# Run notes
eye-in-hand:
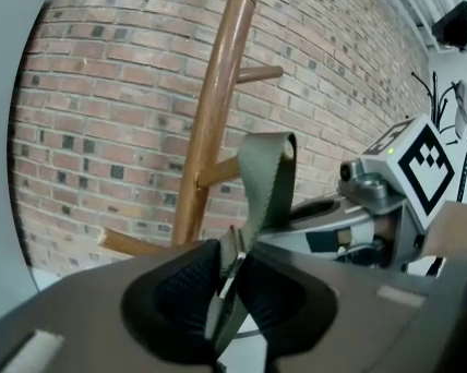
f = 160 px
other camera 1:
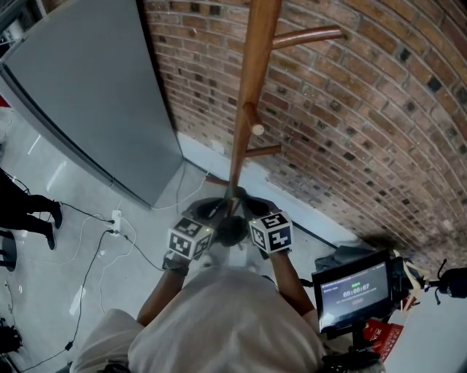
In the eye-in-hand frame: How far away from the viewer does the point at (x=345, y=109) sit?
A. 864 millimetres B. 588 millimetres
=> B
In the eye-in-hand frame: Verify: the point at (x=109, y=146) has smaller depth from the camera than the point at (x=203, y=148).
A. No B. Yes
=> A
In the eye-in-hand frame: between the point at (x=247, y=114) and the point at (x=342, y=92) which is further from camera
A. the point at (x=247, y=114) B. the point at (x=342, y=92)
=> B
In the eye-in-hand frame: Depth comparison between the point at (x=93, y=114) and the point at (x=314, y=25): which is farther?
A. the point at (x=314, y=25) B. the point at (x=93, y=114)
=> A
